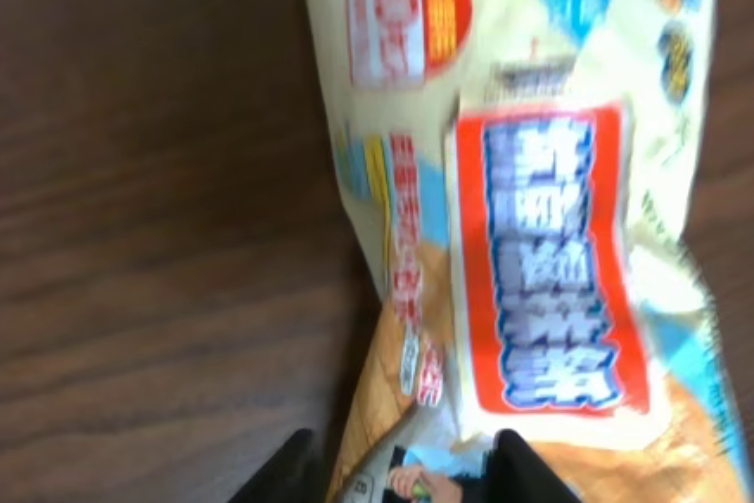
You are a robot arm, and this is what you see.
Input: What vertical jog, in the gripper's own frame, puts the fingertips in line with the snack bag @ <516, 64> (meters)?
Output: Shift 0.056 m up.
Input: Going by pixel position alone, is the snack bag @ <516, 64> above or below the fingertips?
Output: The snack bag @ <516, 64> appears above the fingertips in the camera image.
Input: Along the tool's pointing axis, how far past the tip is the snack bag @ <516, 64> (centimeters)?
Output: Approximately 6.8 cm.
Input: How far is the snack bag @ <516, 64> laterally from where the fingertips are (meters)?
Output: That's 0.028 m to the right.
